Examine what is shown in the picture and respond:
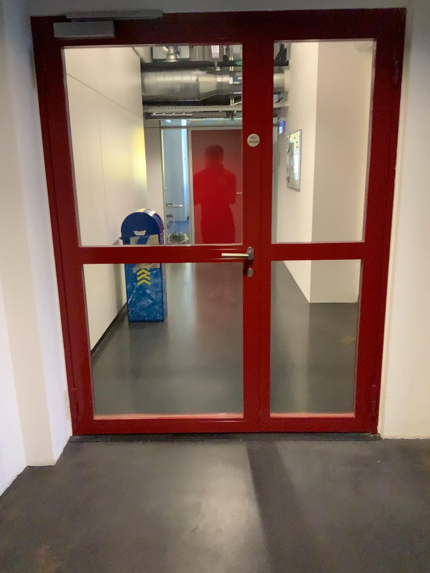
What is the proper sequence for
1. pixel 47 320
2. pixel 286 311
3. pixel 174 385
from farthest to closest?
1. pixel 286 311
2. pixel 174 385
3. pixel 47 320

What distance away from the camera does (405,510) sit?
2.11 meters

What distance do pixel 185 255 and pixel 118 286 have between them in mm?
2436

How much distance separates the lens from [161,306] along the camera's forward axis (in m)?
4.77

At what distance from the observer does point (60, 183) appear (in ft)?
7.89

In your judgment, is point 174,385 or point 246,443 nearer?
point 246,443

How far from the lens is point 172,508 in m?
2.14

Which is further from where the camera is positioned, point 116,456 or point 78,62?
point 78,62

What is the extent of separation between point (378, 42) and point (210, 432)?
2171 mm

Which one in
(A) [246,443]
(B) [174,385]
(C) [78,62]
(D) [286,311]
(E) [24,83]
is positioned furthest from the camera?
(D) [286,311]

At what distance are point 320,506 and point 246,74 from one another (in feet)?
6.64

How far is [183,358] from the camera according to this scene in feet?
12.6

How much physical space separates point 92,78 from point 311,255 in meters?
2.53

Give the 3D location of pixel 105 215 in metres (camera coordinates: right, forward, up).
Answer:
(-0.99, 4.27, 0.63)

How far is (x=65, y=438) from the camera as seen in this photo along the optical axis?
265cm

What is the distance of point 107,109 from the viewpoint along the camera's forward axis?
14.1ft

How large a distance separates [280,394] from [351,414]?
0.57 m

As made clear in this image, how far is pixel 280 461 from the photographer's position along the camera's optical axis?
2.47 metres

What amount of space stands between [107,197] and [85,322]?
75.2 inches

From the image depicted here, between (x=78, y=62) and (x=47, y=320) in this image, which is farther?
(x=78, y=62)

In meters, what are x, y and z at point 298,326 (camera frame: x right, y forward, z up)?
(0.75, 4.38, -0.39)

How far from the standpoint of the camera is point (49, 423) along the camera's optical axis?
244 centimetres

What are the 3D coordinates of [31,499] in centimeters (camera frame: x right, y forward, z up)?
(-86, 223, -100)
